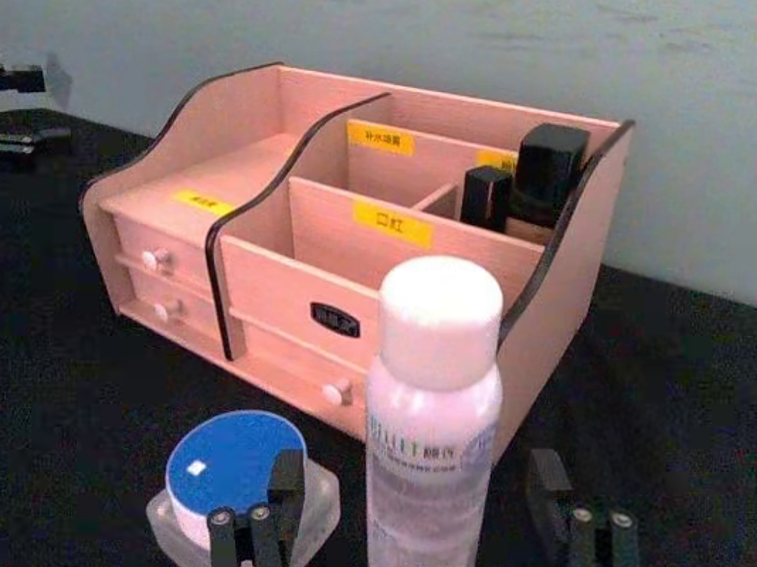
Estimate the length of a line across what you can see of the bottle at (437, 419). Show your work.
Physical size ≈ 3.9 cm
Edge pixels: (368, 418), (497, 421)
Apparent size = √((497 - 368)² + (421 - 418)²) = 129 px
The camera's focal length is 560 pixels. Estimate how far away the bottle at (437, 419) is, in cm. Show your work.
Distance = focal length × physical size / apparent size = 560 × 3.9 / 129 = 16.9 cm
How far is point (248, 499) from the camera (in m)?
0.202
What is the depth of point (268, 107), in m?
0.445
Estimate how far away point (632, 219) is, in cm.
44.1
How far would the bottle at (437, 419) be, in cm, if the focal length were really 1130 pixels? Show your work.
Distance = focal length × physical size / apparent size = 1130 × 3.9 / 129 = 34.2 cm
